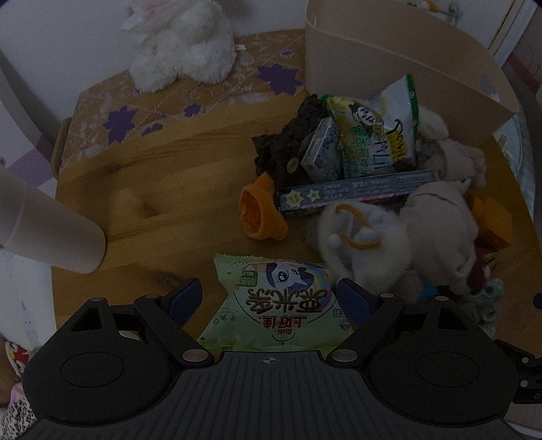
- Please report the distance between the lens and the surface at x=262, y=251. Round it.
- Roughly 25 cm.
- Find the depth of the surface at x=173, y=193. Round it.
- Roughly 28 cm.
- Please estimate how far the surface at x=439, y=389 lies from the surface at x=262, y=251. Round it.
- Roughly 22 cm.
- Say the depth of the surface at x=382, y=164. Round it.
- Roughly 21 cm.
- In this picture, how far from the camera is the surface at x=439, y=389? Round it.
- Roughly 4 cm.
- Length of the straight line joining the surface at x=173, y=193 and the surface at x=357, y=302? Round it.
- Roughly 24 cm.
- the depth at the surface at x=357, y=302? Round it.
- Roughly 11 cm.
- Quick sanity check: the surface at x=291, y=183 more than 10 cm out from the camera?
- Yes.
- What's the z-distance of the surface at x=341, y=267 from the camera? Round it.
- Roughly 18 cm.
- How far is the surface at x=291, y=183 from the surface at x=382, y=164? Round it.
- Roughly 9 cm.
